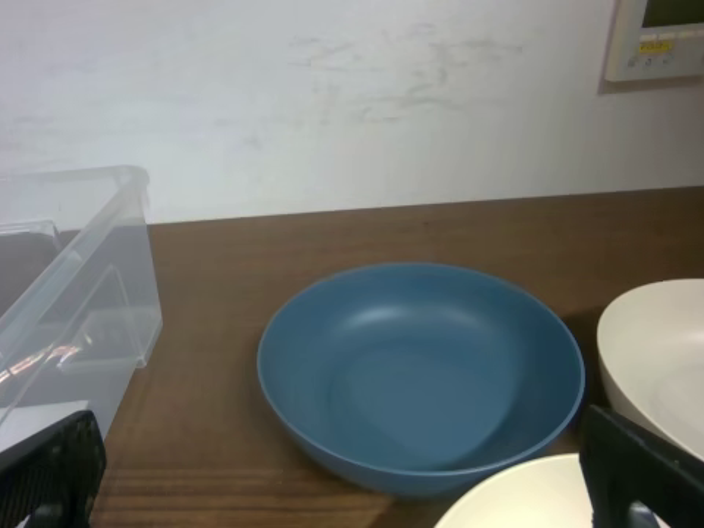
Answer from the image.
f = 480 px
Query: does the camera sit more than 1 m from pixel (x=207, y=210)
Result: no
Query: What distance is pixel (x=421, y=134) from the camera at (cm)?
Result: 58.9 cm
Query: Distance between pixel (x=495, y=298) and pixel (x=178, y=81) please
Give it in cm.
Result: 43.3 cm
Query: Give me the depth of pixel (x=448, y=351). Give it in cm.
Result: 36.0 cm
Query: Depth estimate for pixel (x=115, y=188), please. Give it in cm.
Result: 37.2 cm
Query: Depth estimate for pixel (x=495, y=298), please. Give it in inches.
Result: 14.3 in
